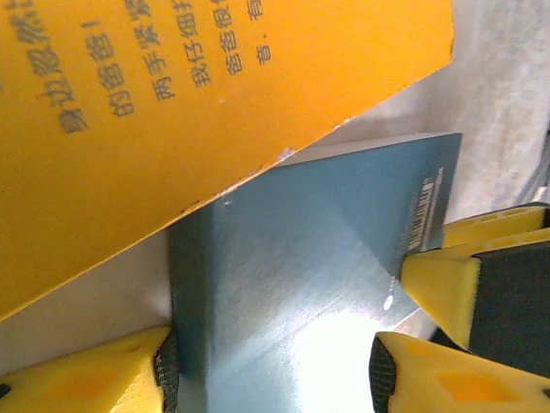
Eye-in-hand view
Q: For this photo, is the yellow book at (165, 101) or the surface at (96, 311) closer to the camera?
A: The yellow book at (165, 101) is in front.
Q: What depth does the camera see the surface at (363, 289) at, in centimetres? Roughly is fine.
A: The depth is 14 cm.
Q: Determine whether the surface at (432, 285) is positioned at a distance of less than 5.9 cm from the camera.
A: no
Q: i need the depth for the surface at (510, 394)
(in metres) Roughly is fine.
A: Approximately 0.06 m.
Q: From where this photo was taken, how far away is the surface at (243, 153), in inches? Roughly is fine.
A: Maybe 3 in.
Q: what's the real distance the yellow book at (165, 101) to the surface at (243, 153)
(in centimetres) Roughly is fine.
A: Straight line: 2 cm.
